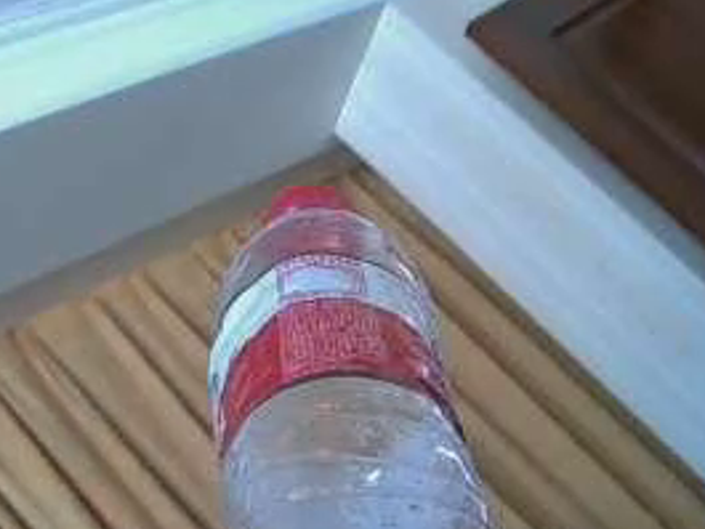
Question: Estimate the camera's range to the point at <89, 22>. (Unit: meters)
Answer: 2.198 m, roughly.

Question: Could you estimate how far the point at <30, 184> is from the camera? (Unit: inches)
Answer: Roughly 83.8 in.

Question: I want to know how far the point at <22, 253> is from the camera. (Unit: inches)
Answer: Roughly 91.0 in.

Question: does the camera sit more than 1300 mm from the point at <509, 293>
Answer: yes

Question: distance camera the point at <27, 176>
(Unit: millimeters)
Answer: Roughly 2105 mm from the viewpoint.

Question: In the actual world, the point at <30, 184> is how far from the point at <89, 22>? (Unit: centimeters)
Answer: Straight line: 36.0 cm.

